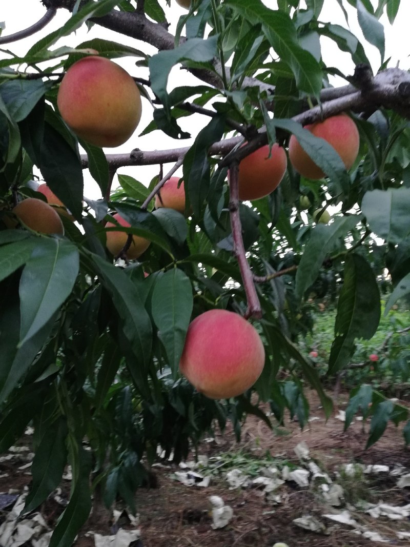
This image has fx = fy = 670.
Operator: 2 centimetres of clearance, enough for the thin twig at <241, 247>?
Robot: yes
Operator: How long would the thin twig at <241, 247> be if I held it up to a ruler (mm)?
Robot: 129 millimetres
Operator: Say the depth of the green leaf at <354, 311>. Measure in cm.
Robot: 67.8 centimetres
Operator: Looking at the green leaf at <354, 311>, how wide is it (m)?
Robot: 0.043 metres
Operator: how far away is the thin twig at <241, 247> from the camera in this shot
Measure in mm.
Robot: 565 millimetres
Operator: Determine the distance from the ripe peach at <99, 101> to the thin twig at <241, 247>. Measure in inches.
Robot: 6.9 inches
